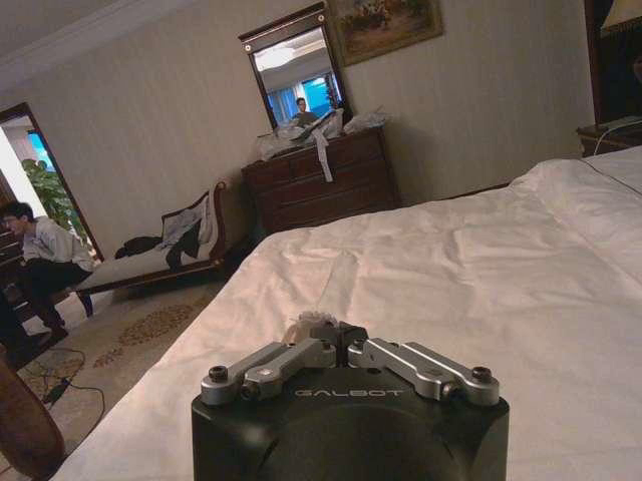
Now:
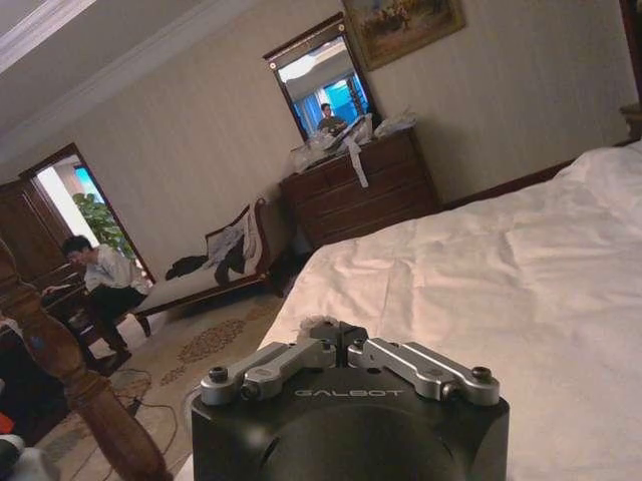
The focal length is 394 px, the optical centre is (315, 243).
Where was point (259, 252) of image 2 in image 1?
[215, 237]
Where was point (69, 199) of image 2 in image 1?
[17, 164]
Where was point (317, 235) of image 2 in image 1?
[277, 226]
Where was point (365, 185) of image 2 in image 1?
[329, 180]
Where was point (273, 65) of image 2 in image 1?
[248, 48]
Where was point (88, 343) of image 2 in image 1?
[22, 319]
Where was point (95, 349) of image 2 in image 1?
[29, 325]
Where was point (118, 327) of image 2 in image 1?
[58, 304]
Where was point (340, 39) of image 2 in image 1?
[319, 31]
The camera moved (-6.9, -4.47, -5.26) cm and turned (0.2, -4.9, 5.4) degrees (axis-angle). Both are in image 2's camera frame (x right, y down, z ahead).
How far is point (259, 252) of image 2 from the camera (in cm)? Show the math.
Match in image 1: (215, 237)
Lens distortion: small
With the camera's turn undone = (215, 237) rotated by (-0.2, 4.9, -5.4) degrees = (250, 246)
Shift in x = 250 − 259 = -9 px, too small to triangulate
Depth ≈ 333.6 cm
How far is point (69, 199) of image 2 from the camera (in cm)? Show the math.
Match in image 1: (17, 164)
Lens distortion: small
With the camera's turn undone = (17, 164) rotated by (-0.2, 4.9, -5.4) degrees = (61, 195)
Shift in x = 61 − 69 = -8 px, too small to triangulate
Depth ≈ 491.4 cm
